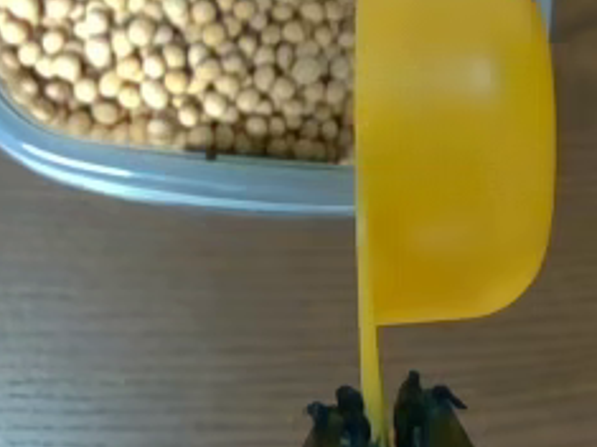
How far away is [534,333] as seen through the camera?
31.0 centimetres

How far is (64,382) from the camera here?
0.279 metres

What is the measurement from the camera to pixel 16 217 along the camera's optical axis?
0.900ft

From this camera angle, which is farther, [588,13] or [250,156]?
[588,13]

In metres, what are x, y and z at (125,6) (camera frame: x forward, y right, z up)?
(0.221, -0.046, 0.058)

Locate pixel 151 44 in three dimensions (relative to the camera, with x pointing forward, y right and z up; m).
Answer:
(0.222, -0.039, 0.048)

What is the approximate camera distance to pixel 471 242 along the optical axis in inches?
4.14

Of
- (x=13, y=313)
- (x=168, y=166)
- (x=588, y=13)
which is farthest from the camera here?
(x=588, y=13)

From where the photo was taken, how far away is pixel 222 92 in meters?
0.225

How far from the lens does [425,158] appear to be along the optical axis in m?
0.102

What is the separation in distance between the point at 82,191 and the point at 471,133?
0.199 metres

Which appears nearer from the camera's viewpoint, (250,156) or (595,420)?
(250,156)

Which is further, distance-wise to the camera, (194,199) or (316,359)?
(316,359)

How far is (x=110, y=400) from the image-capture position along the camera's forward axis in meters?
0.282

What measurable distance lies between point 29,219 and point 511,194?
205 mm

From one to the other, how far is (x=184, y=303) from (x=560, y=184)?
14.7 cm

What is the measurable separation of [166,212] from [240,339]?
0.165 feet

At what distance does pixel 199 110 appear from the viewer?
0.742ft

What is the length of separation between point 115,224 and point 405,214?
0.192 metres

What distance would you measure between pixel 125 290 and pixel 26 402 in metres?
0.047

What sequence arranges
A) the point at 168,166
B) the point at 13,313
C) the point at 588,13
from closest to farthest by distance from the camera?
the point at 168,166, the point at 13,313, the point at 588,13

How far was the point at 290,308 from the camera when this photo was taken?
0.292m

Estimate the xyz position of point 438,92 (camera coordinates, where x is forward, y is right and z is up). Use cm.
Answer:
(10.1, 1.8, 1.6)
